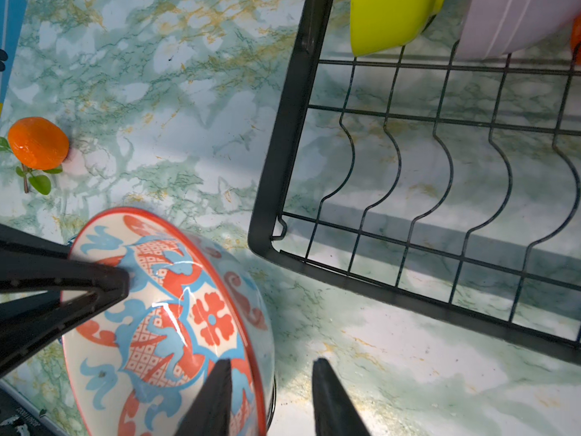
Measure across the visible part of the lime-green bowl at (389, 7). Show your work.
True size ≈ 5.6 cm
Edge pixels: (350, 12), (437, 12)
Apparent size = 437 − 350 = 87 px
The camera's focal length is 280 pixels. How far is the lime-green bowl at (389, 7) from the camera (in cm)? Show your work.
Depth = focal length × true size / apparent size = 280 × 5.6 / 87 = 18.0 cm
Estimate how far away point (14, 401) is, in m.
0.388
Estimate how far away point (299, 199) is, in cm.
26.9
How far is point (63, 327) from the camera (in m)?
0.137
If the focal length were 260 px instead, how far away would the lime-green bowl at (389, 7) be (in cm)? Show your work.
Depth = focal length × true size / apparent size = 260 × 5.6 / 87 = 16.7 cm
